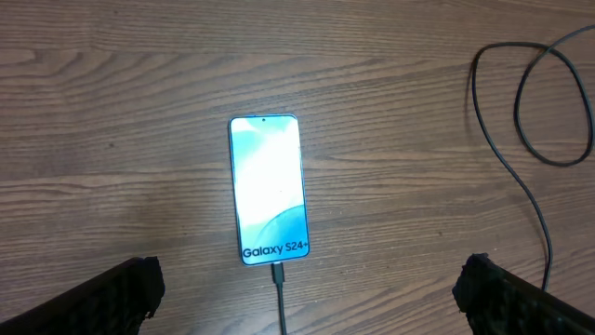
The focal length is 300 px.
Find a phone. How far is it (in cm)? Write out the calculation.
Location: (270, 192)
Edges: (262, 115), (276, 262)
Size in pixels = sqrt((276 - 262)**2 + (262 - 115)**2) = 148 px
Physical size ~ 15.8 cm
Distance = focal length * physical size / size in pixels = 300 * 15.8 / 148 = 32.0 cm
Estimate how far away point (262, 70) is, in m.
0.343
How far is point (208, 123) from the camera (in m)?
0.322
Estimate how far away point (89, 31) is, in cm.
30.0
